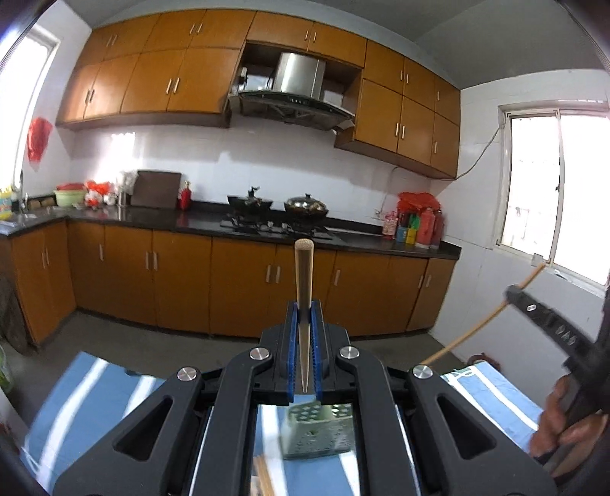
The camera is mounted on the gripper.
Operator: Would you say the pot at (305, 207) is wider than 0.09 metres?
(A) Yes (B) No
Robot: (A) Yes
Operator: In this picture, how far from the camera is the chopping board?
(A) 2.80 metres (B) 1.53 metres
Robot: (B) 1.53 metres
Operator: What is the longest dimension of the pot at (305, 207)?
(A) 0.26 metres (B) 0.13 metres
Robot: (A) 0.26 metres
